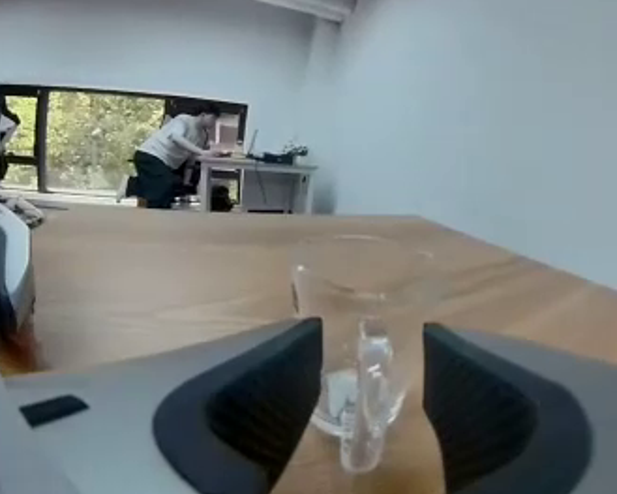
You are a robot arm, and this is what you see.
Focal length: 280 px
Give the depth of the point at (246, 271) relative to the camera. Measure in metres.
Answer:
It's 0.342 metres away.
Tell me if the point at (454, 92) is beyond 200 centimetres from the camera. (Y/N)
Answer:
N.
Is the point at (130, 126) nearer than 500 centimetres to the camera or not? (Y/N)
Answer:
Y.
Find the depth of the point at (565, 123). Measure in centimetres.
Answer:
The point at (565, 123) sits about 63.5 centimetres away.
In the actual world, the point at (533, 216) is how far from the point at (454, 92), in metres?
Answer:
0.728 metres
